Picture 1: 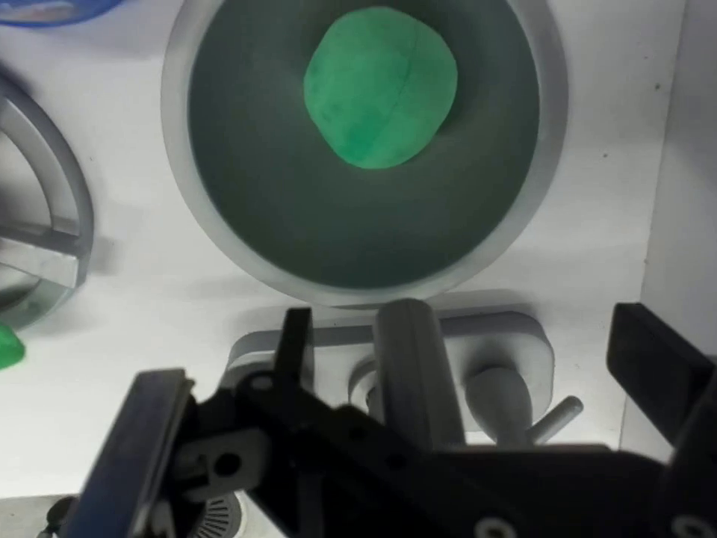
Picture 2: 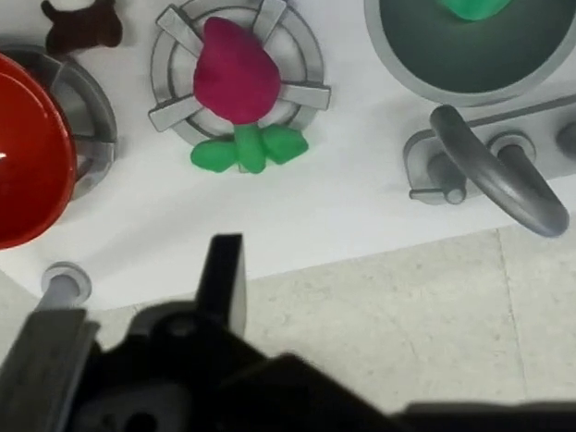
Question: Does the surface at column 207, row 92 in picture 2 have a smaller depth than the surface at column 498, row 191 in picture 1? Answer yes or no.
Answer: No

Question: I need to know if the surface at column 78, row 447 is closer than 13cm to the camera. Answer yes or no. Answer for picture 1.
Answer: No

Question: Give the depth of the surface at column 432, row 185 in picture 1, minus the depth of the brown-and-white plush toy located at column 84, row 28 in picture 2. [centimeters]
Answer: -25.7cm

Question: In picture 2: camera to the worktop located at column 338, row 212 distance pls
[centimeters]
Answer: 56.7cm

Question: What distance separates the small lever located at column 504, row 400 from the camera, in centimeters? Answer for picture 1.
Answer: 23.4cm

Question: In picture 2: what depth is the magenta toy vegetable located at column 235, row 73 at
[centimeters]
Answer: 46.0cm

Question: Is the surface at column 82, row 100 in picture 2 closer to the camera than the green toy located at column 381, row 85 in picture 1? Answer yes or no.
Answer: No

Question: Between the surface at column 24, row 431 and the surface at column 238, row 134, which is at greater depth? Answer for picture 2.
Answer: The surface at column 238, row 134

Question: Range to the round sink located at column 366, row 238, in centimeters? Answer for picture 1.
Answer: 24.8cm

